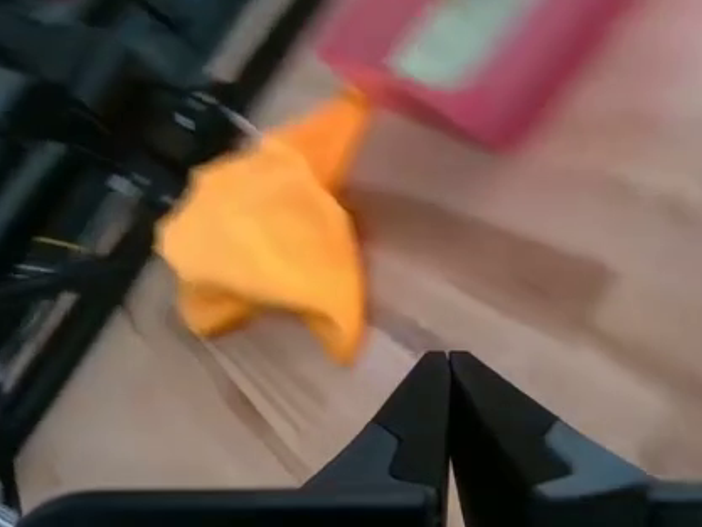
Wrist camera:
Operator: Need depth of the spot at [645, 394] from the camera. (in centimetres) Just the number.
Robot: 20.9
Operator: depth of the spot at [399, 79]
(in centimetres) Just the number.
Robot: 35.1
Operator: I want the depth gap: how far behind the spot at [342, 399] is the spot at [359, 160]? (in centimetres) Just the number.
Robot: 10.6
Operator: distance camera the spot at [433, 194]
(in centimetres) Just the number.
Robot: 35.0
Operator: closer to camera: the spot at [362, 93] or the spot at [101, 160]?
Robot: spot at [362, 93]
